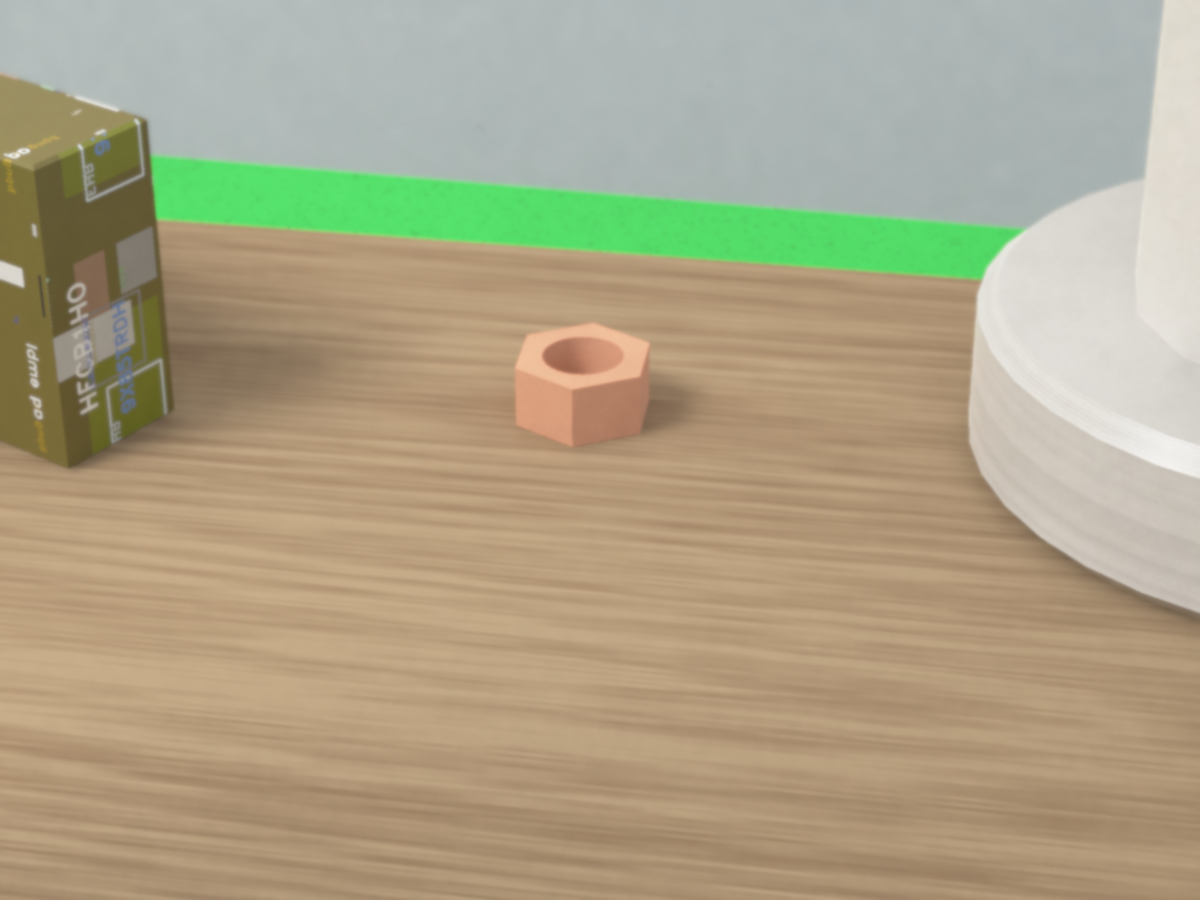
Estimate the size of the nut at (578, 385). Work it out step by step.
Physical size ≈ 2.7 cm
Opposite edges: (516, 385), (648, 385)
Size in pixels = 648 - 516 = 132 px
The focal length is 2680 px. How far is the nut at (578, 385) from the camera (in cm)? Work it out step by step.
Distance from the camera = focal length × physical size / size in pixels = 2680 × 2.7 / 132 = 54.8 cm
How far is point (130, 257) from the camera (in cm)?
53.4
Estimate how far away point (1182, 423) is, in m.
0.482
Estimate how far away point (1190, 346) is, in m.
0.502
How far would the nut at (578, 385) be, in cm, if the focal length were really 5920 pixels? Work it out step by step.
Distance from the camera = focal length × physical size / size in pixels = 5920 × 2.7 / 132 = 121.1 cm
